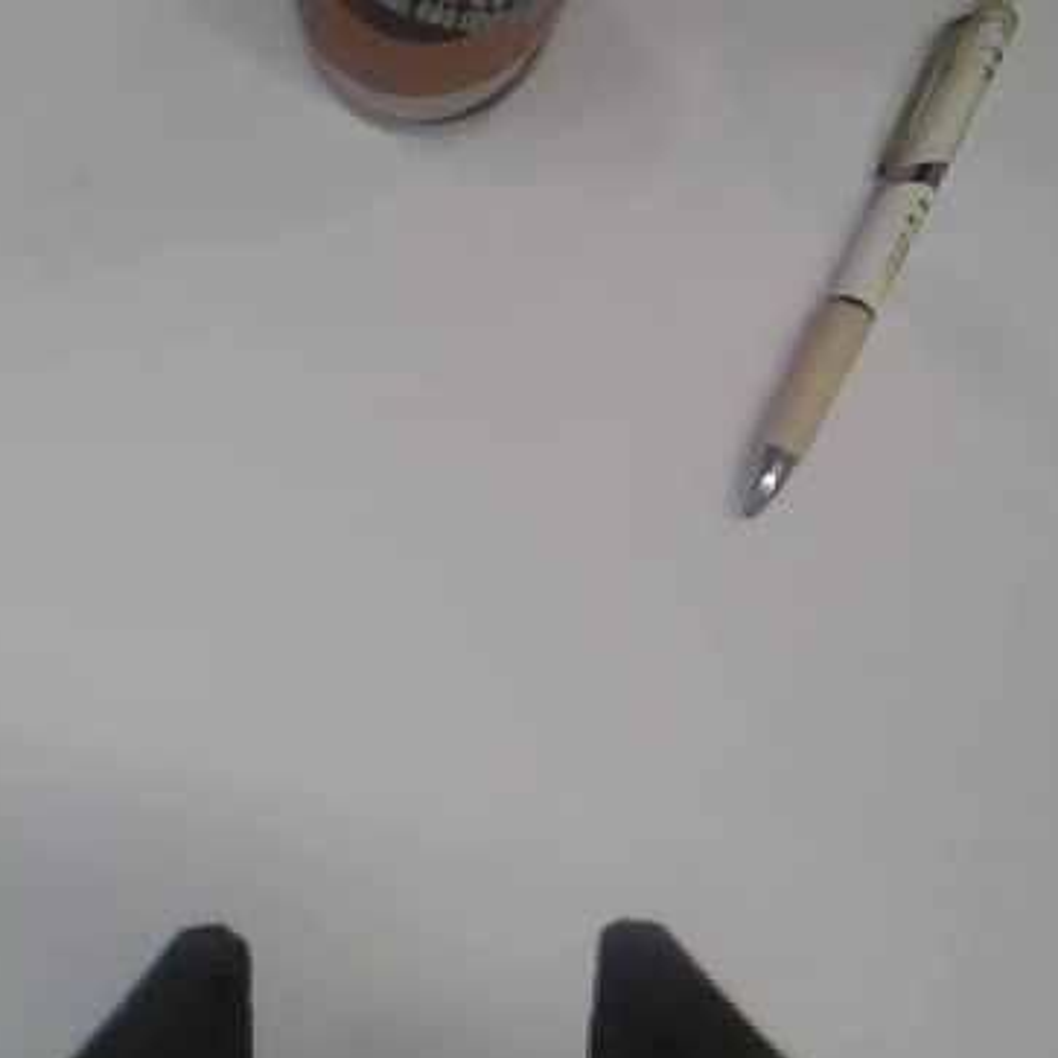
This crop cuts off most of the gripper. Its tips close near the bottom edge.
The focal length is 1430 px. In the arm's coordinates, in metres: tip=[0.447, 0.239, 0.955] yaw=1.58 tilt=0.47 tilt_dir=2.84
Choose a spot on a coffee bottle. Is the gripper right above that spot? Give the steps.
Coffee bottle: at (432, 45)
Spot straight below the gripper: (273, 868)
Gap right in the image ≈ 0.026 m
Gap up in the image ≈ 0.164 m
Image right, in the arm's axes = (cos(yaw), sin(yaw)) = (cos(1.58), sin(1.58)) = (-0.009, 1.000)
Image up, in the arm's axes = (-sin(yaw), cos(yaw)) = (-1.000, -0.009)
Move = gap right × image right + gap up × image up = 0.026 × (-0.009, 1.000) + 0.164 × (-1.000, -0.009) = (-0.164, 0.025) m
Goal = tip + move = (0.447, 0.239) + (-0.164, 0.025) = (0.283, 0.264) m
Length of the move = √((-0.164)² + 0.025²) = 0.166 m
Lined up (within 0.02 m)? 0.166 ≥ 0.02, so no
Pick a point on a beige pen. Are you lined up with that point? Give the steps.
Beige pen: at (875, 257)
Spot straight below the gripper: (273, 868)
Gap right in the image ≈ 0.137 m
Gap up in the image ≈ 0.141 m
Image right, in the arm's axes = (cos(yaw), sin(yaw)) = (cos(1.58), sin(1.58)) = (-0.009, 1.000)
Image up, in the arm's axes = (-sin(yaw), cos(yaw)) = (-1.000, -0.009)
Move = gap right × image right + gap up × image up = 0.137 × (-0.009, 1.000) + 0.141 × (-1.000, -0.009) = (-0.142, 0.136) m
Goal = tip + move = (0.447, 0.239) + (-0.142, 0.136) = (0.305, 0.375) m
Length of the move = √((-0.142)² + 0.136²) = 0.197 m
Lined up (within 0.02 m)? 0.197 ≥ 0.02, so no
